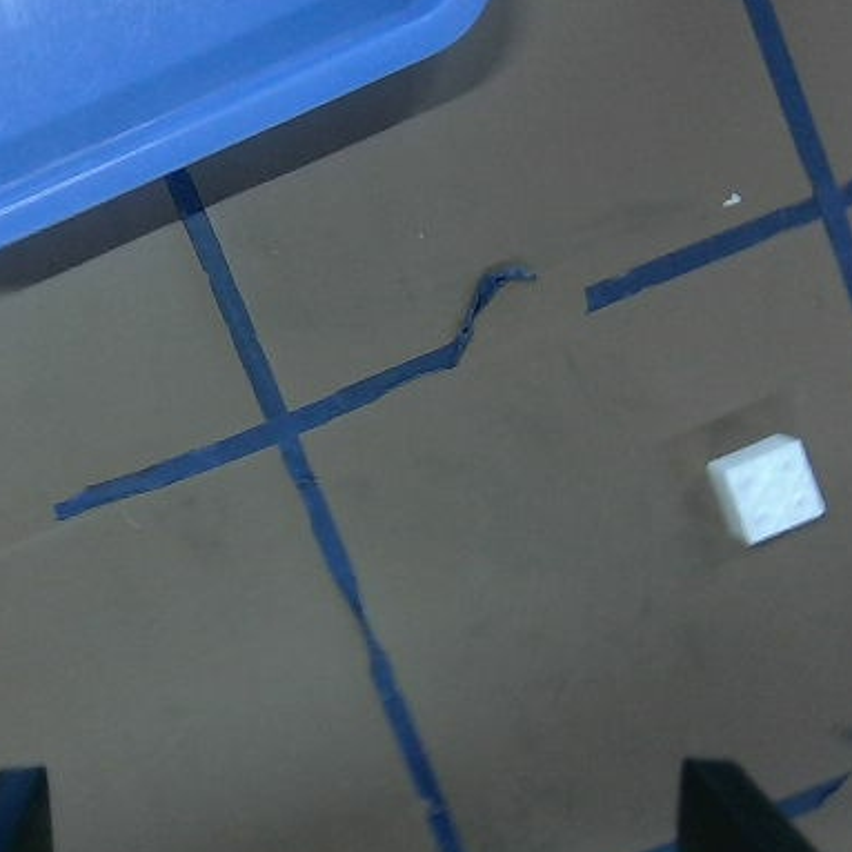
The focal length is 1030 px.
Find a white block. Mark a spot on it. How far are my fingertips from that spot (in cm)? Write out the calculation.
Where the fingertips would meet: pixel (358, 788), depth ≈ 16.0 cm
White block: pixel (764, 483), depth ≈ 41.0 cm
Forward = object depth - fingertip depth = 41.0 - 16.0 = 25.0 cm
Right of the fingertips ≈ 17.9 cm
Down from the fingertips ≈ -3.1 cm
Distance = √(forward² + right² + down²) = √(25.0² + 17.9² + (-3.1)²) = 30.9 cm
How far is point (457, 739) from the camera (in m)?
0.45
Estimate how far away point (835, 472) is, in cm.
43.3
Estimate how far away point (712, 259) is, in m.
0.42
